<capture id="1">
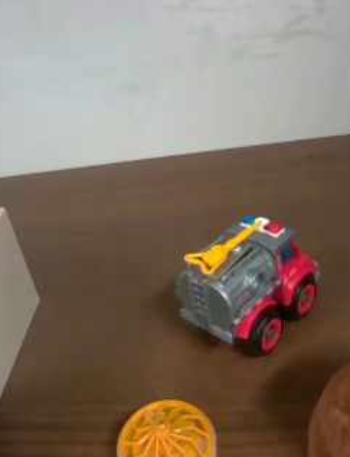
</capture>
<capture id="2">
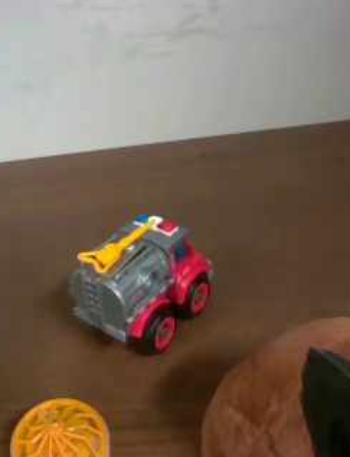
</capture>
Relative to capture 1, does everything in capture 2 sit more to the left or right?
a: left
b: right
a
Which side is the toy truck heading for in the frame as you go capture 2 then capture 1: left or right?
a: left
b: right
b
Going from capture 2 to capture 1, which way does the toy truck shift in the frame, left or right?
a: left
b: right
b
